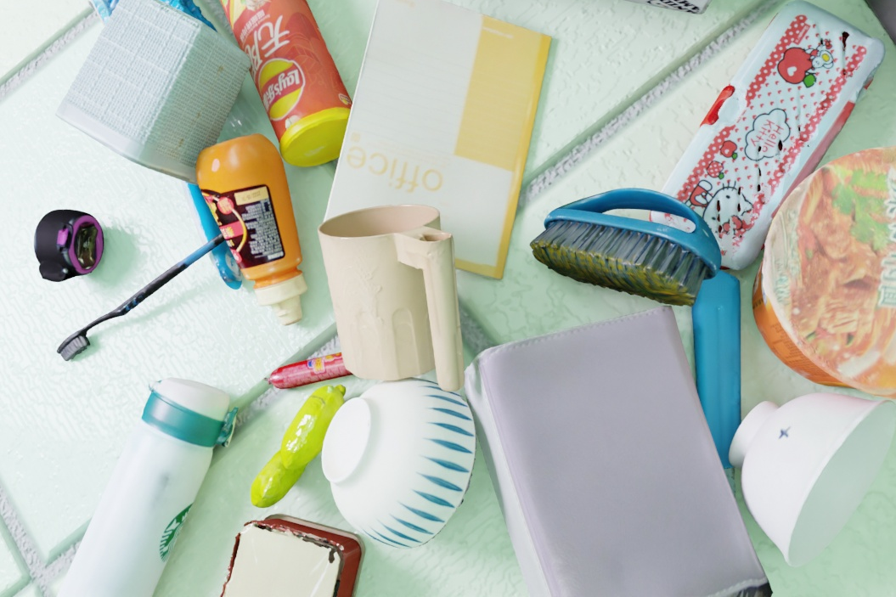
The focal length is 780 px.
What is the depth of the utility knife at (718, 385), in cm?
54.6
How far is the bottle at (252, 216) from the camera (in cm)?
60.8
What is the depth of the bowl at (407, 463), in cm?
53.2
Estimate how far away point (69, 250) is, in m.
0.637
